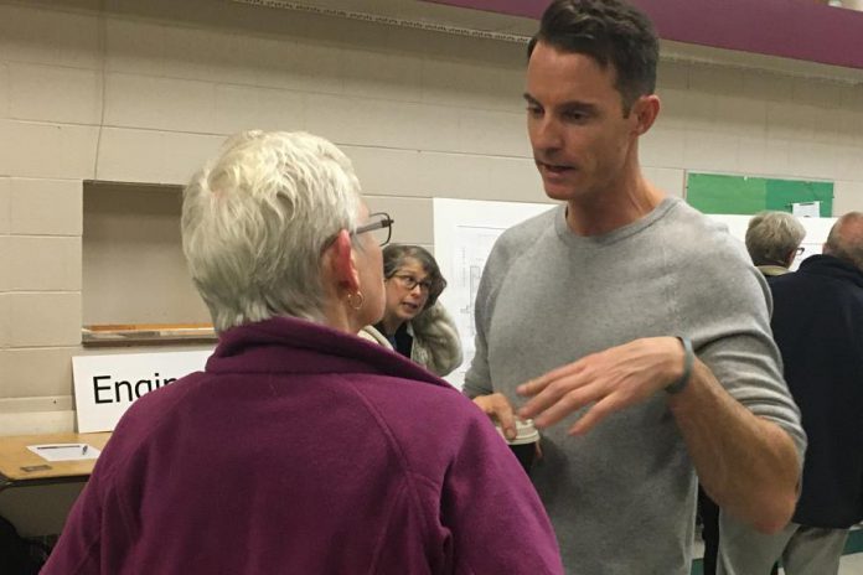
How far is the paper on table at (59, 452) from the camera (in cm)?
321.3
